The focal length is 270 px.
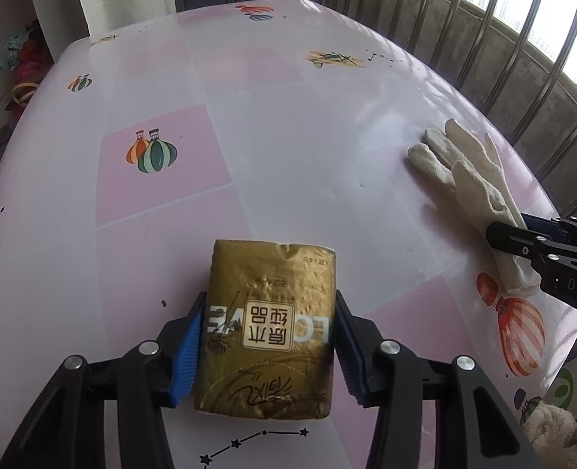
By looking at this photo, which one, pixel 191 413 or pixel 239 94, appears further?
pixel 239 94

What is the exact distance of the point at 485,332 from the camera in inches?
5.00

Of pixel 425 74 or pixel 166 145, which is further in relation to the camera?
pixel 425 74

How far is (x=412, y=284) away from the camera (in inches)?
5.49

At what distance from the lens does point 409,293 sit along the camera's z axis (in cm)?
13.7

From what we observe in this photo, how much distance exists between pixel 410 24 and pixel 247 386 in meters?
1.32

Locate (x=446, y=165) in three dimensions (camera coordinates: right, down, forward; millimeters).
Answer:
(131, -56, 188)

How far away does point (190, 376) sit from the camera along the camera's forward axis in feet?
0.25

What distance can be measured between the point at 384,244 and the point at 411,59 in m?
0.32

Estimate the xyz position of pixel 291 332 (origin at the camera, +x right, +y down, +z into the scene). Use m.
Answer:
(0.001, 0.036, 0.094)

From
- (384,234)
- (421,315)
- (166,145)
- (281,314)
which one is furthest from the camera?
(166,145)

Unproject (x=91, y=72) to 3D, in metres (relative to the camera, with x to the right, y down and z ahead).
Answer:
(-0.263, -0.222, 0.237)

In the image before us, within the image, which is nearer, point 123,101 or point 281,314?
point 281,314

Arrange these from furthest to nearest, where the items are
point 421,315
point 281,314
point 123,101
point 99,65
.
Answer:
point 99,65 > point 123,101 > point 421,315 > point 281,314

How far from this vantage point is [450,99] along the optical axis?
0.25 metres

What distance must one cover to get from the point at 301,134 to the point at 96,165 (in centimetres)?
15.9

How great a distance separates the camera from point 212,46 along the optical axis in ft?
0.87

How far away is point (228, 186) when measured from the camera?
16.0cm

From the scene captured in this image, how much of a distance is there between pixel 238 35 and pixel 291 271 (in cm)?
34.6

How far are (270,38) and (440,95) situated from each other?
22.6 cm

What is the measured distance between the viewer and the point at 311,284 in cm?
10.3

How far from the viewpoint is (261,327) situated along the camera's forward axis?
93 mm

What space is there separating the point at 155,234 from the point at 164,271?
0.02 m
